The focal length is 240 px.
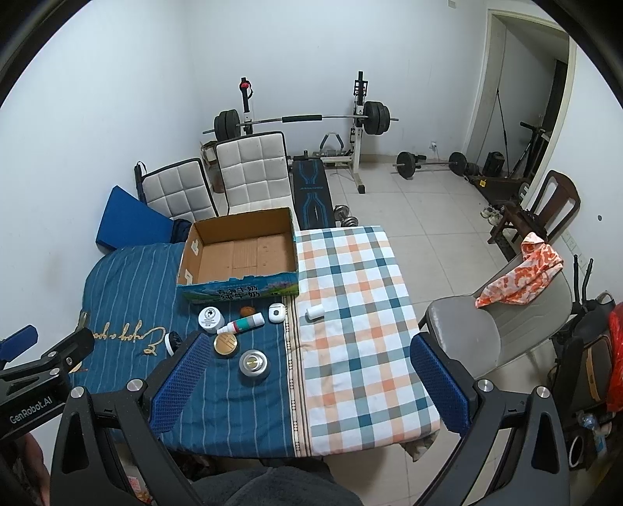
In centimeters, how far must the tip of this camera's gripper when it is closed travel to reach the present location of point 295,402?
45.3

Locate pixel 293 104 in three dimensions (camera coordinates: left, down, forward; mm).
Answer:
(168, -1449, 1826)

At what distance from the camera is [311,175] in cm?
195.5

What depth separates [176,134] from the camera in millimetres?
1344

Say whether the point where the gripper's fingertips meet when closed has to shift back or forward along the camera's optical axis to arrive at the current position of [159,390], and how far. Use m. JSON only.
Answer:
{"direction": "back", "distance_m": 0.063}

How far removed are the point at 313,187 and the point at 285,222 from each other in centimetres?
121.0

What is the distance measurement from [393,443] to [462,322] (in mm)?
655

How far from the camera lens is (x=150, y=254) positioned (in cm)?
74.6

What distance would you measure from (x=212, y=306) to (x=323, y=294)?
12.70 inches

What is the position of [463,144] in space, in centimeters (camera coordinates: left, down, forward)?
(-186.3, -146.1, 222.1)

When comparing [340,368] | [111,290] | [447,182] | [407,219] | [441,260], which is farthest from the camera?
[447,182]

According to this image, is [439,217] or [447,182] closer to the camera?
[439,217]

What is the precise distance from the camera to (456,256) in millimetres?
1615

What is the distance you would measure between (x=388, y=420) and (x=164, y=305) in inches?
27.78

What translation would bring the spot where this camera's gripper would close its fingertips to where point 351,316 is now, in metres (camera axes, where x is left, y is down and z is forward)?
(-0.104, 0.106, 0.485)

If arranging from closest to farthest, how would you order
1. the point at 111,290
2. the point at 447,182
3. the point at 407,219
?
1. the point at 111,290
2. the point at 407,219
3. the point at 447,182

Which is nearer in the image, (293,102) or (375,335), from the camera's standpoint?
(375,335)

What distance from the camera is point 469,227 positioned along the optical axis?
1.820 metres

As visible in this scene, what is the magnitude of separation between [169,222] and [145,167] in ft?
1.252

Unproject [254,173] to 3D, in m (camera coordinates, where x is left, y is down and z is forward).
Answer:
(0.327, -0.517, 1.275)

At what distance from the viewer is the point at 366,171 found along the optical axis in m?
2.338

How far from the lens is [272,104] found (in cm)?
179.6

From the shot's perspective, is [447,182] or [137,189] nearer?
[137,189]

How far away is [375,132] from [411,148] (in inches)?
32.10

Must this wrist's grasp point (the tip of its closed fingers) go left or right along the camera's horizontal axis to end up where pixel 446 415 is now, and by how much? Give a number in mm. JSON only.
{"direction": "right", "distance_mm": 54}

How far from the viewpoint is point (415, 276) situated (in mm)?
1513

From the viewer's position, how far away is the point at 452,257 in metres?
1.611
